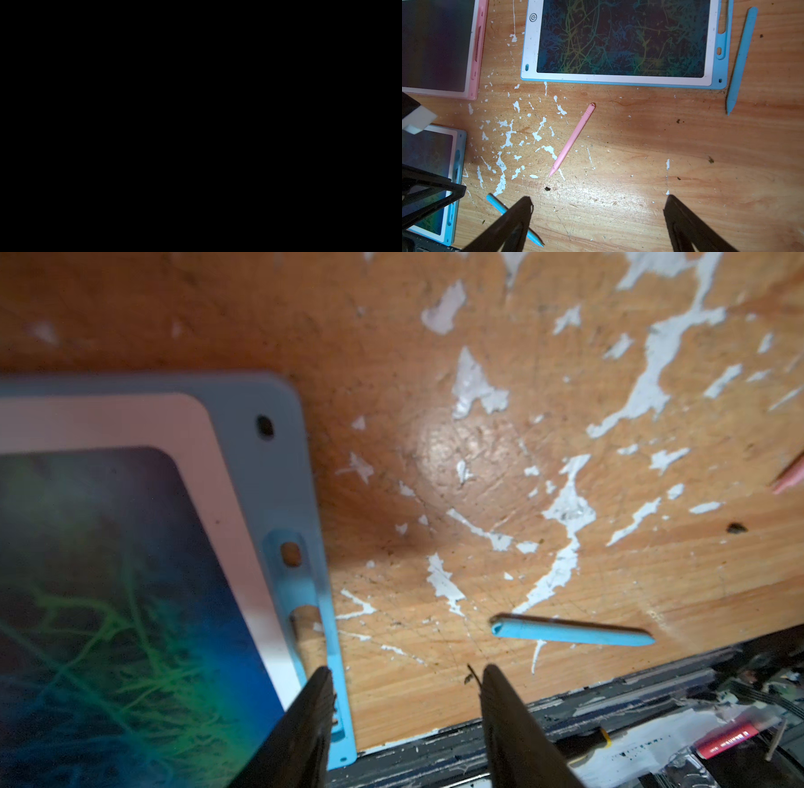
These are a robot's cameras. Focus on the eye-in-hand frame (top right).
Prompt: In the eye-in-hand camera, how far vertically is the pink-edged tablet at (434, 43) from the gripper's approach line? Answer in a sentence.
Response: Nudge it 3.7 in up.

Prompt: Lateral offset, tool tip to the blue stylus at (495, 202)? Tell me briefly.
Response: Probably 6.7 in to the left.

Prompt: Which direction and how far sideways to align the fingertips with the pink stylus at (572, 141)? Answer in a sentence.
Response: It comes to 1.6 in to the left.

Prompt: Are you pointing at the blue-edged tablet at (619, 39) closely enough that the miss is under 2 in? Reply YES or NO.
Response: NO

Prompt: How much does the wrist need to advance for the fingertips to be even with the blue stylus at (495, 202)? Answer in a sentence.
Response: I'd say 3.5 in.

